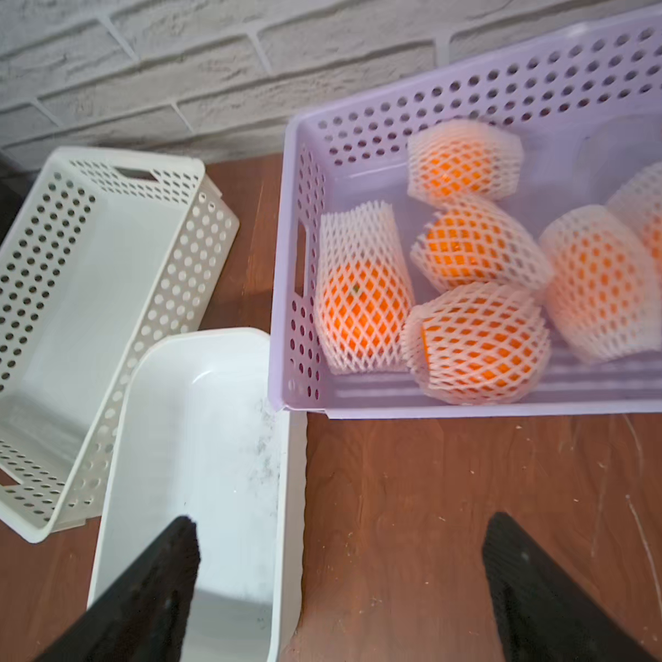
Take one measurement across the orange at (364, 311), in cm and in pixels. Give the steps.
True span ≈ 6.8 cm
Edge pixels: (362, 264), (366, 356)
Span in pixels = √((366 - 362)² + (356 - 264)²) = 92 px
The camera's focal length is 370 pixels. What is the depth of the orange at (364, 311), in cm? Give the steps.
Depth = focal length × true span / span in pixels = 370 × 6.8 / 92 = 27.3 cm
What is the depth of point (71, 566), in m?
0.386
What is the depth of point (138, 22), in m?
0.332
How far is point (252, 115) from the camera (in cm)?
40.4
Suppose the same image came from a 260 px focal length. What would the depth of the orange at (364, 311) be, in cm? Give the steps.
Depth = focal length × true span / span in pixels = 260 × 6.8 / 92 = 19.2 cm
